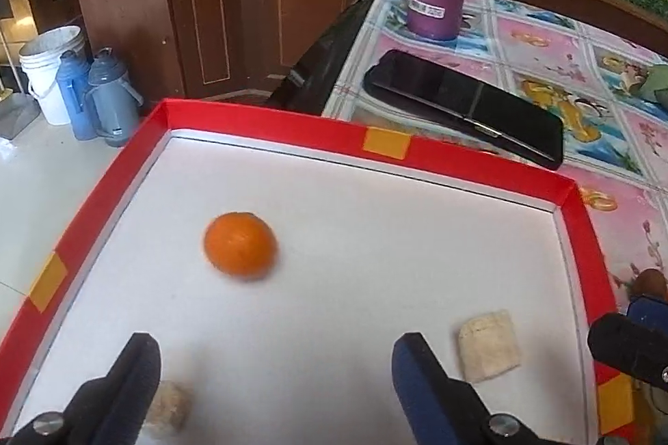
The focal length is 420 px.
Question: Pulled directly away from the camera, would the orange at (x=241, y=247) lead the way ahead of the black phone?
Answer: No

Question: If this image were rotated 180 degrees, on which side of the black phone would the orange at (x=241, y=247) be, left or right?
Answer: Right

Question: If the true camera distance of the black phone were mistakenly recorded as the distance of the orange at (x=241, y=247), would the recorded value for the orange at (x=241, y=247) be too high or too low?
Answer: Too high

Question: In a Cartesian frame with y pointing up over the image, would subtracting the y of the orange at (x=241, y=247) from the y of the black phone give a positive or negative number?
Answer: Positive

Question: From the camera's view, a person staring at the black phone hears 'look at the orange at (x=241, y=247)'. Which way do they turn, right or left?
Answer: Left

